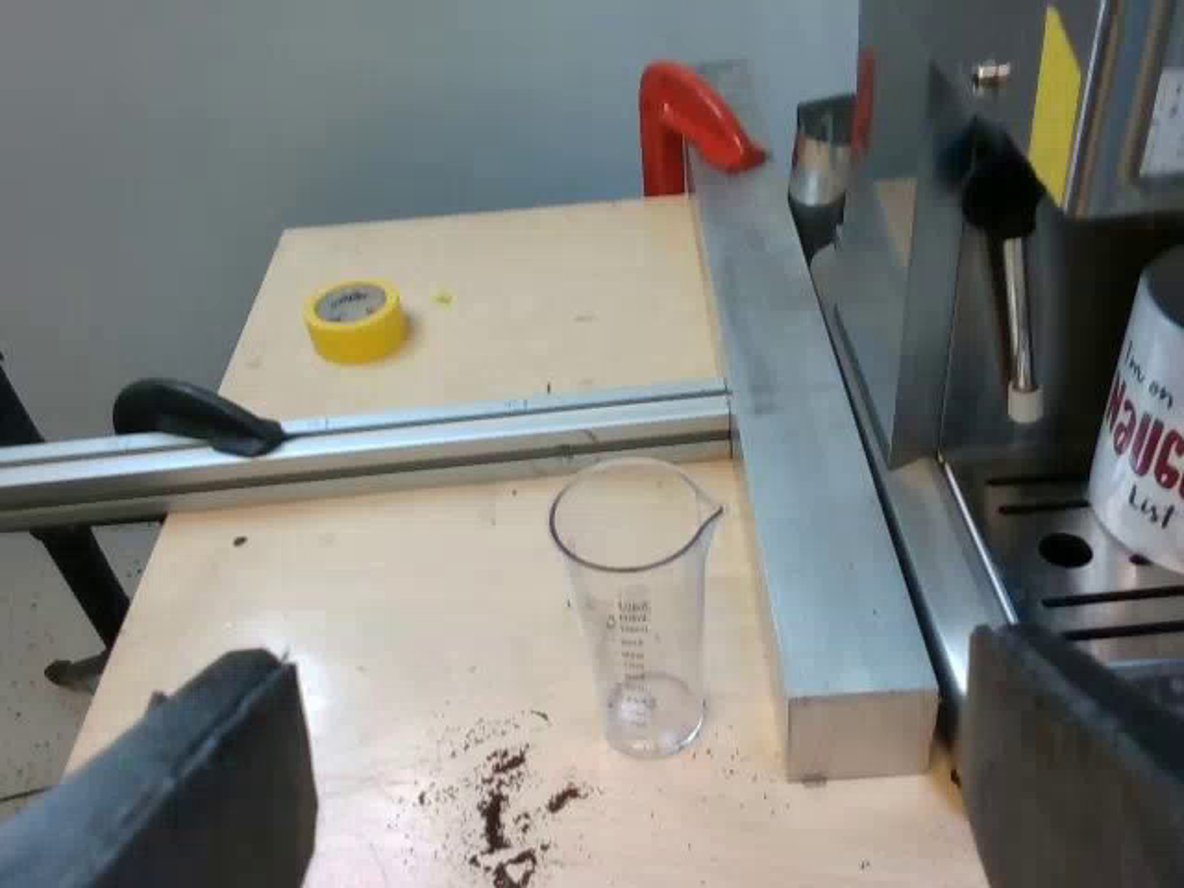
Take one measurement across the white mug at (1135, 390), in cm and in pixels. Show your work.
Physical size: about 9.4 cm
Edge pixels: (1135, 293), (1135, 552)
Size in pixels = 552 - 293 = 259 px
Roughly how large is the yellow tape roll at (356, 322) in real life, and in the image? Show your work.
Physical size: about 5.2 cm
Edge pixels: (309, 332), (400, 311)
Size in pixels = sqrt((400 - 309)^2 + (332 - 311)^2) = 93 px
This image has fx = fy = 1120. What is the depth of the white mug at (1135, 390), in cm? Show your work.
Distance = focal length * physical size / size in pixels = 1120 * 9.4 / 259 = 40.6 cm
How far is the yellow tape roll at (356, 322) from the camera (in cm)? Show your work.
Distance = focal length * physical size / size in pixels = 1120 * 5.2 / 93 = 62.6 cm
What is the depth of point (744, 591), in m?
0.48
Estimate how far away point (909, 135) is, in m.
0.40
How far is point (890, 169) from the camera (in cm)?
42.5
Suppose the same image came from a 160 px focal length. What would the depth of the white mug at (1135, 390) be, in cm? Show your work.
Distance = focal length * physical size / size in pixels = 160 * 9.4 / 259 = 5.8 cm
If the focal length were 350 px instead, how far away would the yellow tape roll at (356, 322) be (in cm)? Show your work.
Distance = focal length * physical size / size in pixels = 350 * 5.2 / 93 = 19.6 cm
